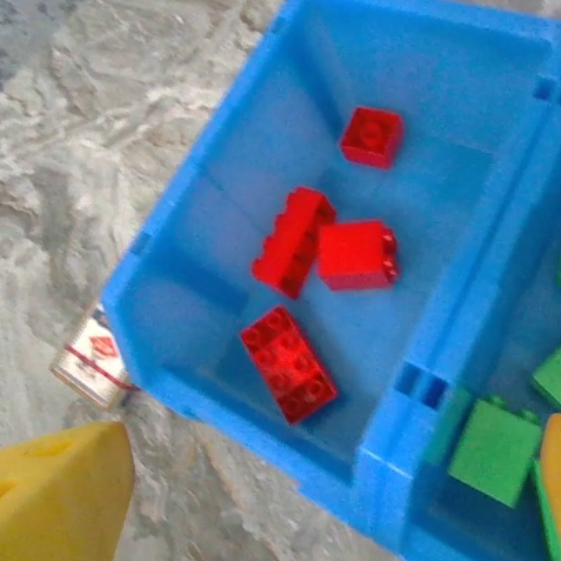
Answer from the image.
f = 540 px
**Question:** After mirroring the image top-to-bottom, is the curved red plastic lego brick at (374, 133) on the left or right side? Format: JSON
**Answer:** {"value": "right"}

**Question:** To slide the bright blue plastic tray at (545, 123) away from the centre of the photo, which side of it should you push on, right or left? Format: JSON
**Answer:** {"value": "left"}

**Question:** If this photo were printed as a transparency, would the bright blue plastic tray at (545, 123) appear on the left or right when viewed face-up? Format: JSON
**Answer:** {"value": "right"}

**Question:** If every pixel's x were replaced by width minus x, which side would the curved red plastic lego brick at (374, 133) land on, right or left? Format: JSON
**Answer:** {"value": "left"}

